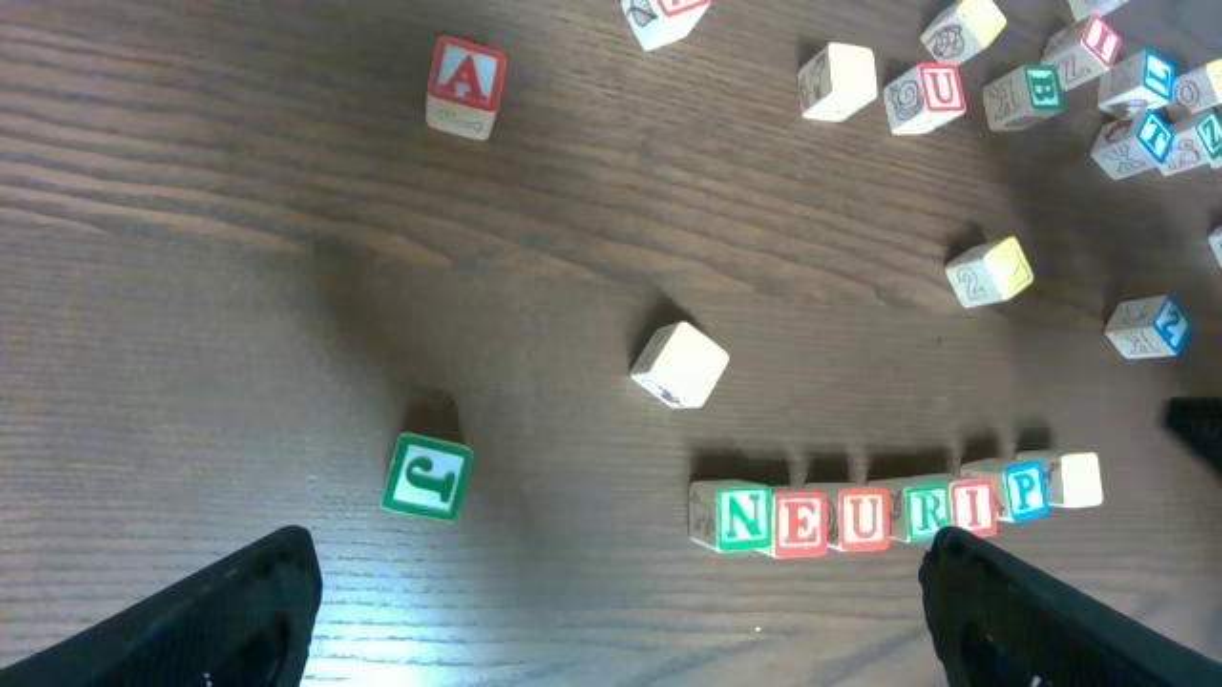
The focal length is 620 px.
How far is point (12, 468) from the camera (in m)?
0.230
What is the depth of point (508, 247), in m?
0.299
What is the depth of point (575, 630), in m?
0.289
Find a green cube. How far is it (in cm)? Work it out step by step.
Pixel: (430, 468)
Opposite edges: (419, 514), (437, 439)
Size in the image = sqrt((437 - 419)^2 + (514 - 439)^2) = 77 px
Actual size: about 3.0 cm
Distance from the camera = focal length * actual size / size in the image = 620 * 3.0 / 77 = 24.2 cm
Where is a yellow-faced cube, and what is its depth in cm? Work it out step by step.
Pixel: (990, 273)
Opposite edges: (976, 247), (1003, 300)
Size in the image = sqrt((1003 - 976)^2 + (300 - 247)^2) = 59 px
Actual size: about 3.4 cm
Distance from the camera = focal length * actual size / size in the image = 620 * 3.4 / 59 = 35.7 cm
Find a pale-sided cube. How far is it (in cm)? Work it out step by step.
Pixel: (837, 77)
Opposite edges: (799, 82), (877, 82)
Size in the image = 877 - 799 = 78 px
Actual size: about 4.2 cm
Distance from the camera = focal length * actual size / size in the image = 620 * 4.2 / 78 = 33.4 cm
